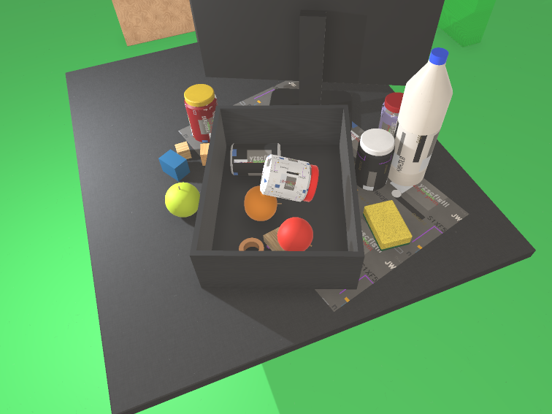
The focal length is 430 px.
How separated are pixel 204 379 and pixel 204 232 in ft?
0.848

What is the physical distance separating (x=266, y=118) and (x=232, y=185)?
0.572 feet

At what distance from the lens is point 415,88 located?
0.805 meters

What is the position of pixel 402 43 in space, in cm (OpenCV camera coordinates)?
(28.2, -36.4, 96.4)

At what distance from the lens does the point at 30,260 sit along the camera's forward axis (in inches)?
65.26

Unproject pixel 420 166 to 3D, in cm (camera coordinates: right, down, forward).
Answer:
(31.1, -8.8, 93.2)

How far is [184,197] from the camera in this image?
90.0 centimetres

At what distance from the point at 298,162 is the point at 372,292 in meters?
0.288

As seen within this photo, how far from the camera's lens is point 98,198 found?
0.992 metres

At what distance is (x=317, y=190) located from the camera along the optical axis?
0.978 m

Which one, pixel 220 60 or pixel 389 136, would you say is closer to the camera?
pixel 389 136

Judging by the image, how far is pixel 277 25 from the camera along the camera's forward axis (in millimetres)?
965

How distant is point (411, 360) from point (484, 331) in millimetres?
273

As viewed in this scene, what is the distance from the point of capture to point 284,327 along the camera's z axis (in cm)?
78.6

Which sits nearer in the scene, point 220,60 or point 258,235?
point 258,235

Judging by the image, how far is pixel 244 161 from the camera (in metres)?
0.960

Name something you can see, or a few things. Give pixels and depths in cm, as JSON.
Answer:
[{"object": "monitor", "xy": [316, 39], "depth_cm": 95.1}, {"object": "jar", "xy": [201, 110], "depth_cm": 100.5}, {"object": "sponge", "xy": [387, 225], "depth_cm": 88.1}, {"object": "bottle", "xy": [420, 120], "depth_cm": 83.2}]

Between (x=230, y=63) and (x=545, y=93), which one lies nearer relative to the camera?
(x=230, y=63)
